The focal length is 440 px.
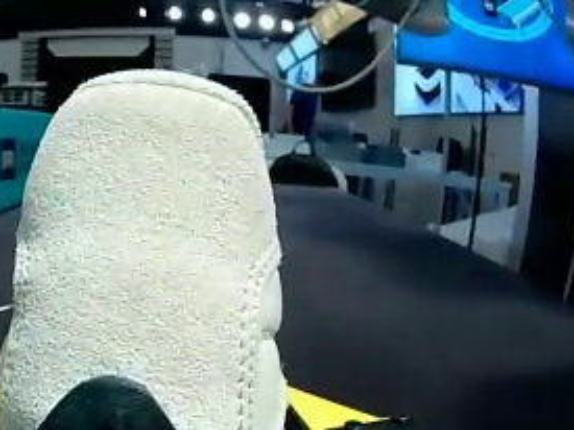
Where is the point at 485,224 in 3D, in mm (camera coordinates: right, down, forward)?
(1022, 40, 2083)

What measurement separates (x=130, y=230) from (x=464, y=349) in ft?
0.857

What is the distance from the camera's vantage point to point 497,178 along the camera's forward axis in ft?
10.503

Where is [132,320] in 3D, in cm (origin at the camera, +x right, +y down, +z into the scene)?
(-2.6, 1.9, 7.2)

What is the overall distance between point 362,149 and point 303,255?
2.054m

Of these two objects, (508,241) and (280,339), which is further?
(508,241)

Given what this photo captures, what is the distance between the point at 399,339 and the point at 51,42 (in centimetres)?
599.4

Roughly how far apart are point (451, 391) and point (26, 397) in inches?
8.54

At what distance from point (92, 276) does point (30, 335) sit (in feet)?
0.056

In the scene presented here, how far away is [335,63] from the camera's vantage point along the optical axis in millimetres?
5572

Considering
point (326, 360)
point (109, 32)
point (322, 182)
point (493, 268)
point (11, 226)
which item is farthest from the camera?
point (109, 32)

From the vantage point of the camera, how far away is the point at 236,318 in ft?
0.265

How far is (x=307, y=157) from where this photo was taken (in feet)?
5.909

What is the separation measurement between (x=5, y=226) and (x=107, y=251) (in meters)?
0.446

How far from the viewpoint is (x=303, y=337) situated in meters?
0.269

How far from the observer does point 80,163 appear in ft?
0.268

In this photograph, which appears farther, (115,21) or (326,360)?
(115,21)

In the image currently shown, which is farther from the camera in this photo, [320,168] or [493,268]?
[320,168]

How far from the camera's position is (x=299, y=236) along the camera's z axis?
0.551m

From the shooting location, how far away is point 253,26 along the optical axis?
5.609 metres

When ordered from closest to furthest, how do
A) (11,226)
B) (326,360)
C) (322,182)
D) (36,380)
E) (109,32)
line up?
(36,380) → (326,360) → (11,226) → (322,182) → (109,32)

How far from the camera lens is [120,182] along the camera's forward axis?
83mm

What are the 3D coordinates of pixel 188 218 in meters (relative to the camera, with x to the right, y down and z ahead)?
(-0.019, 0.001, 0.084)
